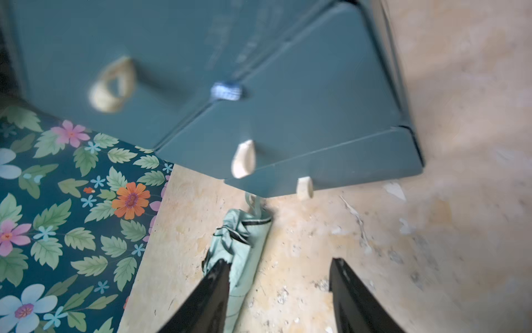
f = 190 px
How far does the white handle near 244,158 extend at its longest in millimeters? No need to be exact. around 24 millimeters
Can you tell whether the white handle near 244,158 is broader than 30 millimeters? nope
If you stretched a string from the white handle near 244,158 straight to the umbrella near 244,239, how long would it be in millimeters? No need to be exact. around 126 millimeters
